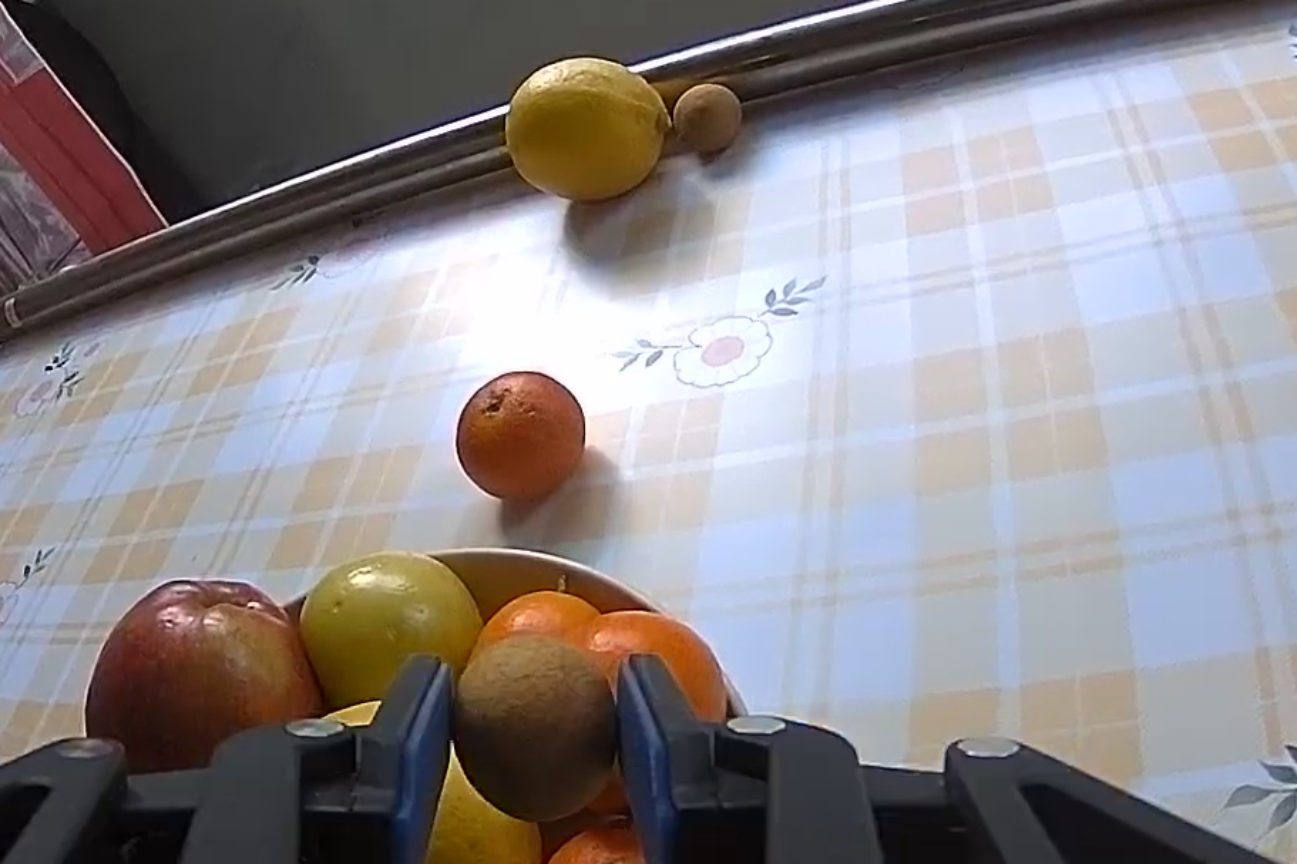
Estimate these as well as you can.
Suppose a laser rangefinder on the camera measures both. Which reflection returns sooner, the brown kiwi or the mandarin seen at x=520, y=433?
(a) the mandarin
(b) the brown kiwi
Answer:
(b) the brown kiwi
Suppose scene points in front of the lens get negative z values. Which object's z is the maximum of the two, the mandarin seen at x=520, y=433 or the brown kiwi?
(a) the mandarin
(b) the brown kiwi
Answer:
(b) the brown kiwi
